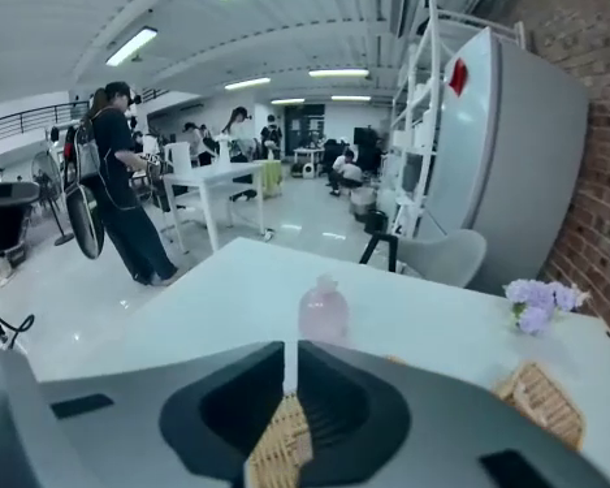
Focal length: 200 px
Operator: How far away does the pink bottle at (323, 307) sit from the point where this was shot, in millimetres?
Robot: 265 millimetres
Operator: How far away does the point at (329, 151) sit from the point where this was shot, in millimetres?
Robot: 5003 millimetres
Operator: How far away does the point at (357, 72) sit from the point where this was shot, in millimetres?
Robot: 3109 millimetres
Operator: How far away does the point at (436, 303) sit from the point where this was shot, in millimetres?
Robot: 347 millimetres
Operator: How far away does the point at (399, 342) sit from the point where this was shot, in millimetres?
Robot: 275 millimetres
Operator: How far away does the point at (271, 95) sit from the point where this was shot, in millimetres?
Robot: 4479 millimetres
